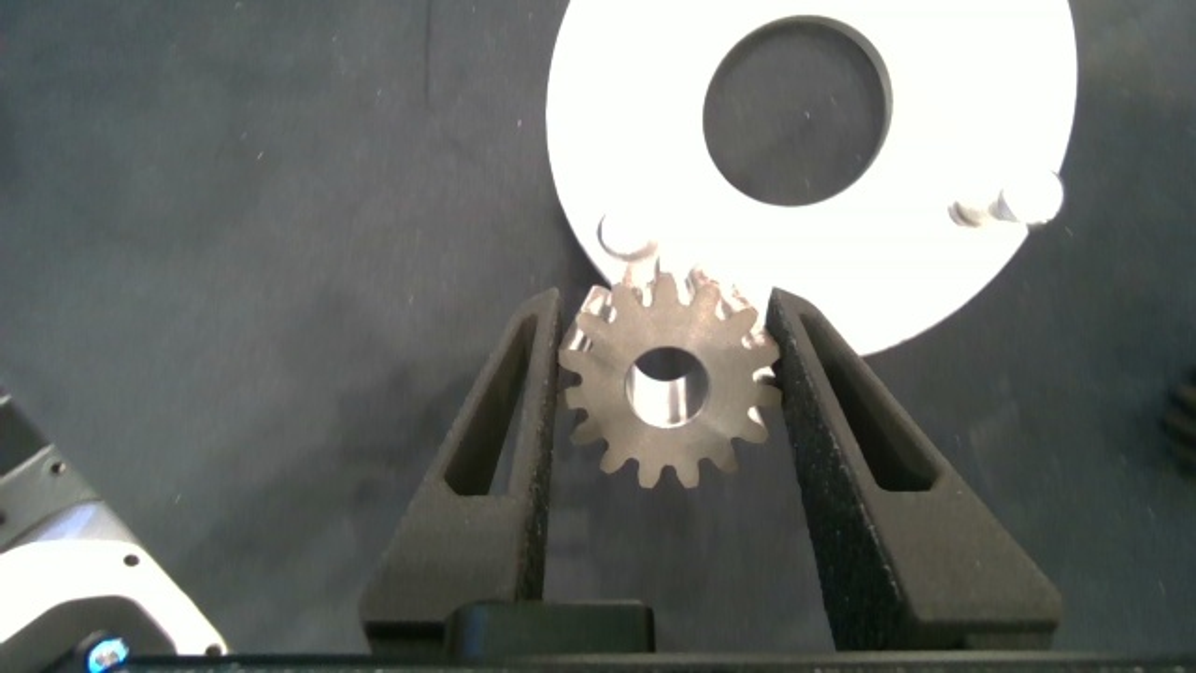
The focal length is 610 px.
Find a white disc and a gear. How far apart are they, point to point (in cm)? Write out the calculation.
White disc: pixel (869, 251), depth ≈ 16.4 cm
Gear: pixel (649, 386), depth ≈ 11.7 cm
Offset in the image plane ≈ 7.1 cm
Depth offset = 16.4 − 11.7 = 4.7 cm
Distance = √(offset in the image plane² + depth offset²) = √(7.1² + 4.7²) = 8.5 cm
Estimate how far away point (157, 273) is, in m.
0.202
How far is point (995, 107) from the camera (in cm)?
15.4
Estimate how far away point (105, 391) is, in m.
0.214
